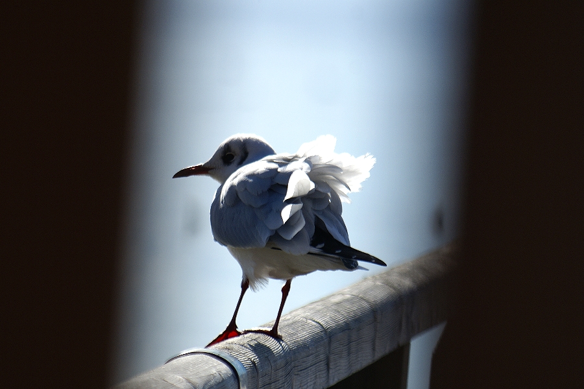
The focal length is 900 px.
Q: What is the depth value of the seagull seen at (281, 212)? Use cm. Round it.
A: I'd estimate 72 centimeters.
